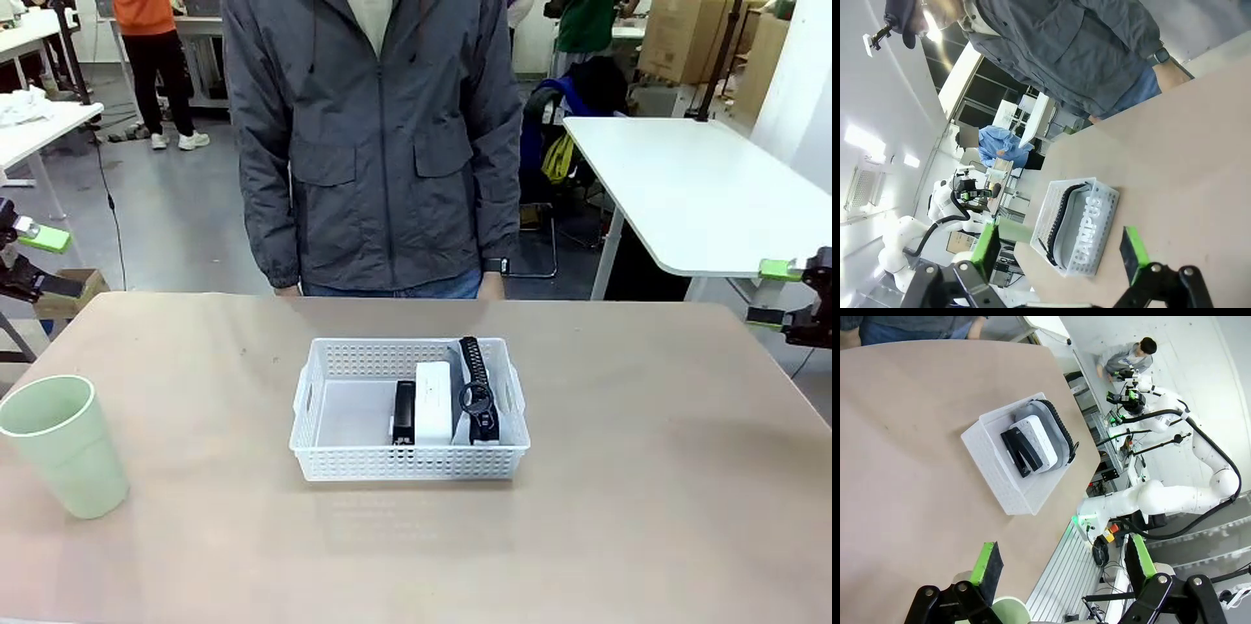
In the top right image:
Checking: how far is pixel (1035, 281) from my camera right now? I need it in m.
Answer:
0.761 m
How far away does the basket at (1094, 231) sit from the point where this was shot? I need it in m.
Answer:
0.458 m
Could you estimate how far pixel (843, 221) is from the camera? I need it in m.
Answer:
2.248 m
